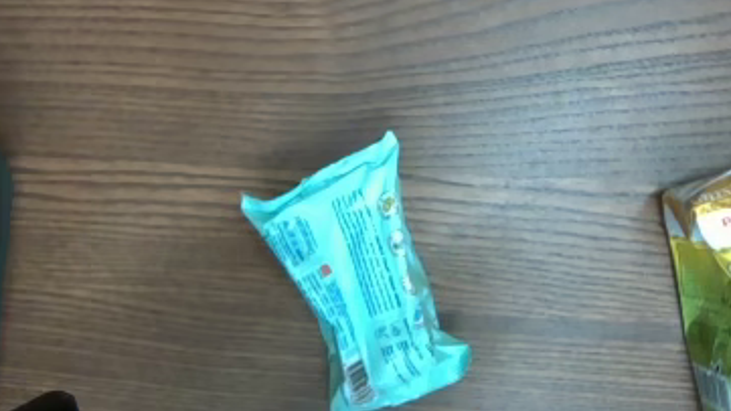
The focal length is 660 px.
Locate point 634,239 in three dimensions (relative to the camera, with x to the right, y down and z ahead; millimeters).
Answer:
(141, 18, 332)

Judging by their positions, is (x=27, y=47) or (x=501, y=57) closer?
(x=501, y=57)

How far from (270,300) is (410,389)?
0.09 m

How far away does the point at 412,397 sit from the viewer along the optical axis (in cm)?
32.1

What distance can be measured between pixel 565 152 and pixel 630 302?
85mm

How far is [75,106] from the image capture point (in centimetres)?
36.1

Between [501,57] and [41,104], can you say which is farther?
[41,104]

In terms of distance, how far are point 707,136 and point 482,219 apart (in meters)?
0.12

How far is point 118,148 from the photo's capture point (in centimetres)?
35.9

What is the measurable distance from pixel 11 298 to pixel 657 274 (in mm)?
342

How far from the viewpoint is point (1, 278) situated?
0.36 metres

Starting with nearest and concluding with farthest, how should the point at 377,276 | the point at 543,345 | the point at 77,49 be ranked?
the point at 377,276 → the point at 543,345 → the point at 77,49

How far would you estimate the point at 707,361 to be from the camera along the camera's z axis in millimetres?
312

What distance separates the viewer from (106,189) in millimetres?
360

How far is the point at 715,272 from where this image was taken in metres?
0.29

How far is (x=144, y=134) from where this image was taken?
1.172 ft

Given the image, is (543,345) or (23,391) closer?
(543,345)

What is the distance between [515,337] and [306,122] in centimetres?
15.6

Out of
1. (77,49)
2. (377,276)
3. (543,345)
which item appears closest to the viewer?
(377,276)

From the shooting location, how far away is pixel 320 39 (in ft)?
1.14

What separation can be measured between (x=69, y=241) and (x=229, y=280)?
0.289 ft

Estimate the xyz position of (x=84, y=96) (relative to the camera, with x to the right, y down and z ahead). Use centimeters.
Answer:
(-14.8, -5.8, 36.0)

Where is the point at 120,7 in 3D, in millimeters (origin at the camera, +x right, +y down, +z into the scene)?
(-129, -105, 358)
